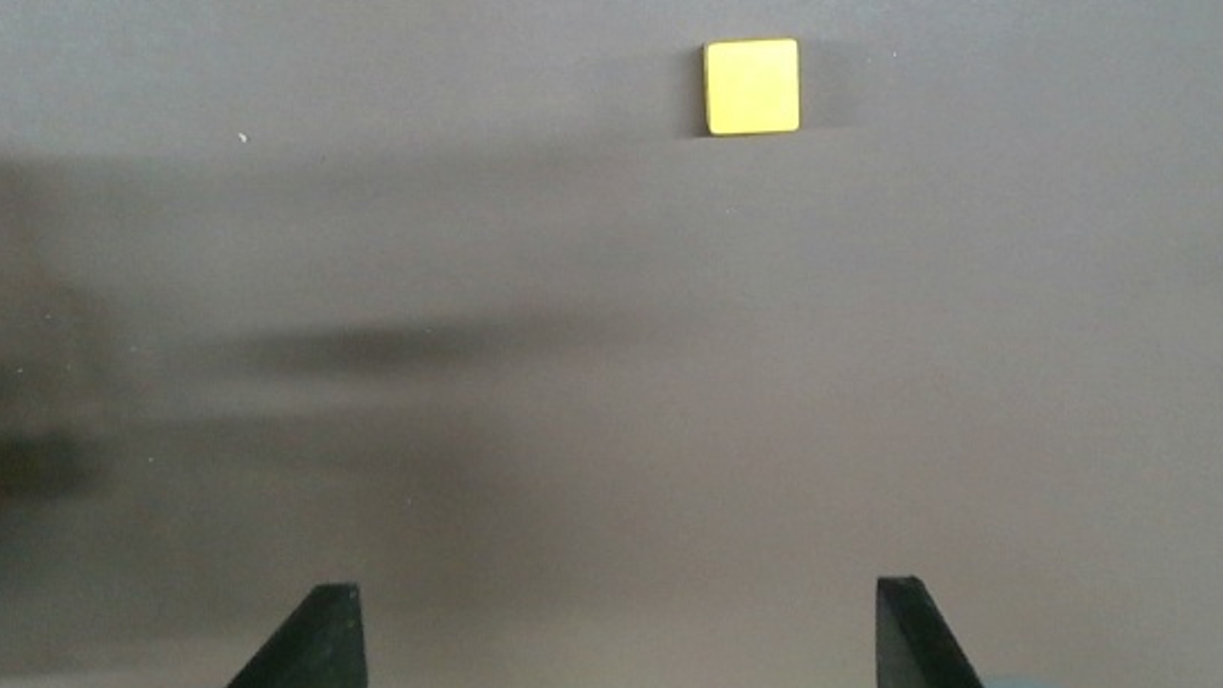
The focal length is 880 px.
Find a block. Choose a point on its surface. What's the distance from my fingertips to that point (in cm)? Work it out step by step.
Where the fingertips would meet: pixel (620, 594), depth ≈ 16.4 cm
Block: pixel (750, 71), depth ≈ 48.2 cm
Forward = object depth - fingertip depth = 48.2 - 16.4 = 31.8 cm
Right of the fingertips ≈ 5.1 cm
Down from the fingertips ≈ -17.3 cm
Distance = sqrt(forward^2 + right^2 + down^2) = sqrt(31.8^2 + 5.1^2 + (-17.3)^2) = 36.6 cm
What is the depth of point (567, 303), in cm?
56.0
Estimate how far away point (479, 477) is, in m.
0.593
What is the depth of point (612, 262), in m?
0.553
